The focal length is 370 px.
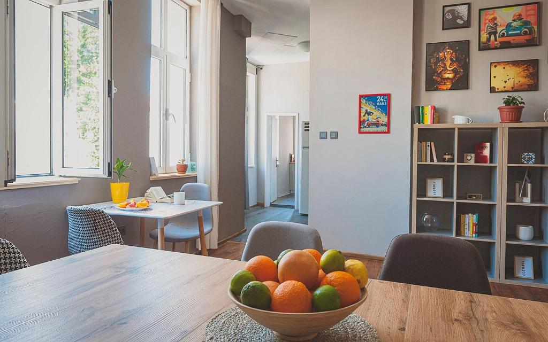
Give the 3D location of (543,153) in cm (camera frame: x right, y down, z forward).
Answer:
(246, -16, 339)

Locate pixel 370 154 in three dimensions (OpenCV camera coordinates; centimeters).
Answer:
(103, -18, 396)

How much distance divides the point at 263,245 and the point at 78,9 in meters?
2.37

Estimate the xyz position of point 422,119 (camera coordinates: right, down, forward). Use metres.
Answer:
(1.48, -0.51, 3.69)

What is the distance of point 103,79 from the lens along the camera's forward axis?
274 cm

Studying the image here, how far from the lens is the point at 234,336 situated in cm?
81

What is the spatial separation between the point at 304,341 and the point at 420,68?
3.72 meters

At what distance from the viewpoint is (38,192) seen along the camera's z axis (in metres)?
2.49

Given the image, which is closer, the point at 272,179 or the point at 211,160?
the point at 211,160

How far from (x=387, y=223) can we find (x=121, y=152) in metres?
2.71

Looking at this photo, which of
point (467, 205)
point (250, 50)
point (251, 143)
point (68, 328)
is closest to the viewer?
point (68, 328)

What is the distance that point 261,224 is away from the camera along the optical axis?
1.65 meters

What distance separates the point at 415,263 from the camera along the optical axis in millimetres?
1435

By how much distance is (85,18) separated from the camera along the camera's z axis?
2.76 meters

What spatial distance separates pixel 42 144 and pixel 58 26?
0.89 meters

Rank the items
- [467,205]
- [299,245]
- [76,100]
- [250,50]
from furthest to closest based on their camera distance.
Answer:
[250,50], [467,205], [76,100], [299,245]

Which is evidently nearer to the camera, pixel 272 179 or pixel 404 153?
pixel 404 153

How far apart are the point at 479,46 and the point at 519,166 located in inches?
48.3

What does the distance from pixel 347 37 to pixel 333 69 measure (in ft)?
1.20

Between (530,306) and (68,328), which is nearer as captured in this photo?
(68,328)

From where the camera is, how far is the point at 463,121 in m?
3.49

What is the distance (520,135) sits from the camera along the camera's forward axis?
3.51 metres

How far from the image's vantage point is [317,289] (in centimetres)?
74
